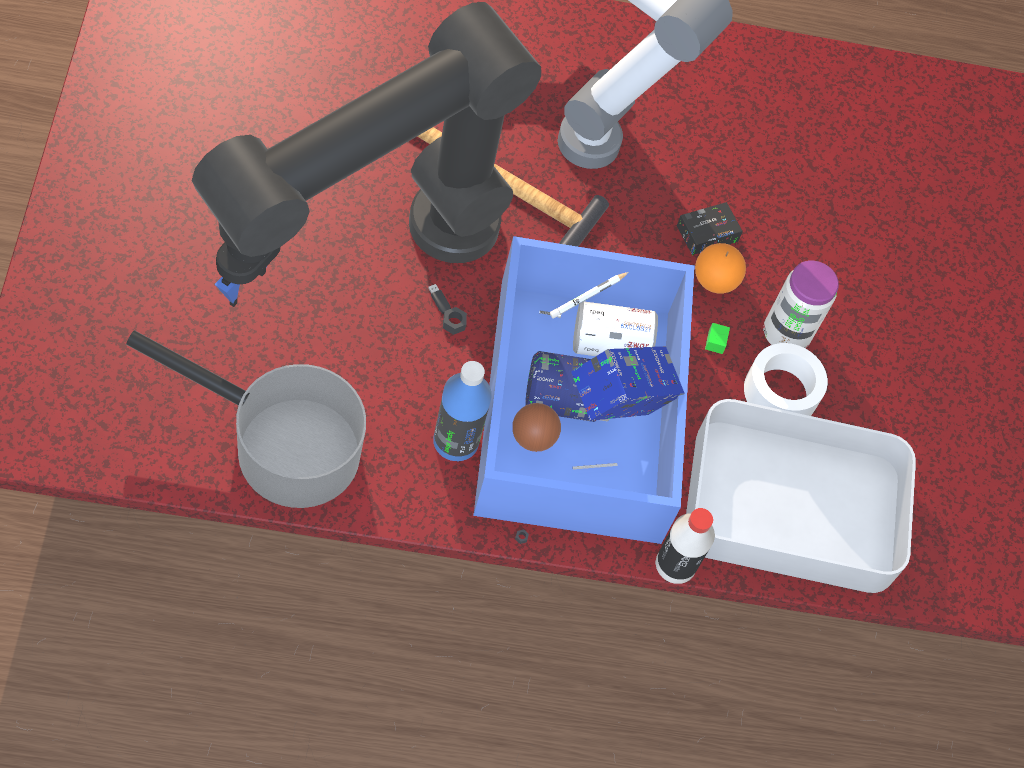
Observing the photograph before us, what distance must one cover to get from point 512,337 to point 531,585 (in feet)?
2.065

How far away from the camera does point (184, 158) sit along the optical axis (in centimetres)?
255.7

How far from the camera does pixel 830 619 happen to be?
3005 millimetres

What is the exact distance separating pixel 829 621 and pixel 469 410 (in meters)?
1.035

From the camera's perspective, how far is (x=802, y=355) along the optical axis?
2483 mm

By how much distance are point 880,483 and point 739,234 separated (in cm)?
43.5

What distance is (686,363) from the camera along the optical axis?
2.365 meters

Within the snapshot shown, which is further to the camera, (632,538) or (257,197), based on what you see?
(632,538)

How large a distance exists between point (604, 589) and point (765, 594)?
0.657 metres

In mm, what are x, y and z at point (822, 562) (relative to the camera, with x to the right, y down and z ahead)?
(416, 239, 2313)

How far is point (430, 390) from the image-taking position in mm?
2427

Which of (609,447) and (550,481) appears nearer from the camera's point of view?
(550,481)

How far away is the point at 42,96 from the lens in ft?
10.838

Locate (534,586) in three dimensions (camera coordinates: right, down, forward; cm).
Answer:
(3.9, 34.7, 295.8)

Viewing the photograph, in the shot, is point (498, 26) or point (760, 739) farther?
point (760, 739)

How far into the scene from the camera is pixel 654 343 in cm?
239.4

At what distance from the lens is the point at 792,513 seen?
7.902 ft
